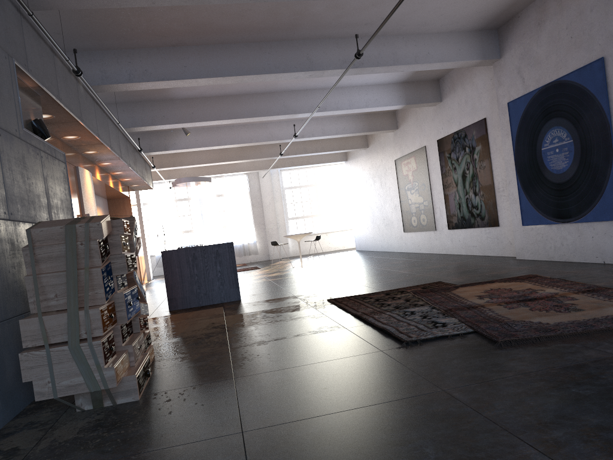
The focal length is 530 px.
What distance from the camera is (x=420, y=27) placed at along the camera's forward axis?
27.9 feet

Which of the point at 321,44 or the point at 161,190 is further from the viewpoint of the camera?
the point at 161,190

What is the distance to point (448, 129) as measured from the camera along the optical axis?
11817 millimetres

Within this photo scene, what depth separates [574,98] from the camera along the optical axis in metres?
7.41

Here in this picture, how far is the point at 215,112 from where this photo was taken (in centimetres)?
1088

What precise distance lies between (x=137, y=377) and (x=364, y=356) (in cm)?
158

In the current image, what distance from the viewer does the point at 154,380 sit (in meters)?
3.99

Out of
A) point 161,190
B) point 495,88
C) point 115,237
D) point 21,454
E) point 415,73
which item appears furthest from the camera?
point 161,190

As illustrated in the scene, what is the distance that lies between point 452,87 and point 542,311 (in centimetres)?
790

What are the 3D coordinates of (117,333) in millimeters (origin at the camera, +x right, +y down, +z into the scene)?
(-1519, 663, 3811)

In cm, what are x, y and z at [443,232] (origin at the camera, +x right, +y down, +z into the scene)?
(275, -23, 1277)

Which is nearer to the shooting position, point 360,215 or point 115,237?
point 115,237

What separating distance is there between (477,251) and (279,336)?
7.17 m

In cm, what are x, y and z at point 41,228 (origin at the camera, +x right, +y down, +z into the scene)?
(-188, -9, 347)

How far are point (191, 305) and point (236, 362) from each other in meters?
4.50

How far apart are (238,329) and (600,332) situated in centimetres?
358

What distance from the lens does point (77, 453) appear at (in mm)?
2680

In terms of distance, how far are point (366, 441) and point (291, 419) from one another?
544 millimetres

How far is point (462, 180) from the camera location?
1147 cm

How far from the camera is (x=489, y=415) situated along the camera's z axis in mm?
2467

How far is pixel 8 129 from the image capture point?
162 inches

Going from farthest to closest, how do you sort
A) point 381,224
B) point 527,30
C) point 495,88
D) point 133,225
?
point 381,224
point 495,88
point 527,30
point 133,225

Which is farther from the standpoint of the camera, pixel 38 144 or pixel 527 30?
pixel 527 30
